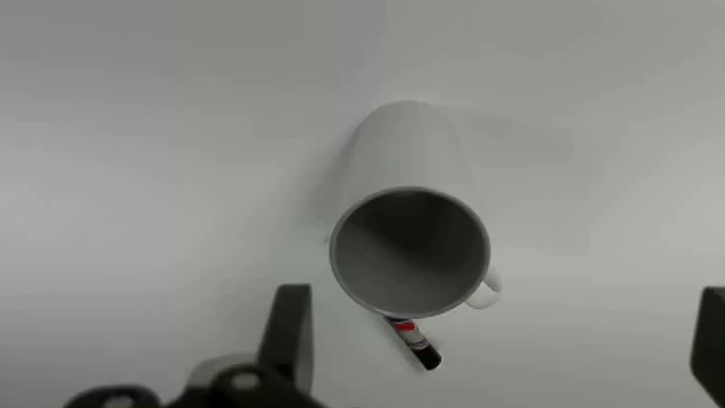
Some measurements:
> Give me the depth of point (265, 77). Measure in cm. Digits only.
46.3
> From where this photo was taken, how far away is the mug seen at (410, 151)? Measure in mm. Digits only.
383
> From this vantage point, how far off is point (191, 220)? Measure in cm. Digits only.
52.3
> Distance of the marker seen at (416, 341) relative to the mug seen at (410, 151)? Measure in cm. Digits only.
22.1
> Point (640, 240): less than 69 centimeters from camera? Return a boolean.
True
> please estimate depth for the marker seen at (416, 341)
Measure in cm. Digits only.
55.6
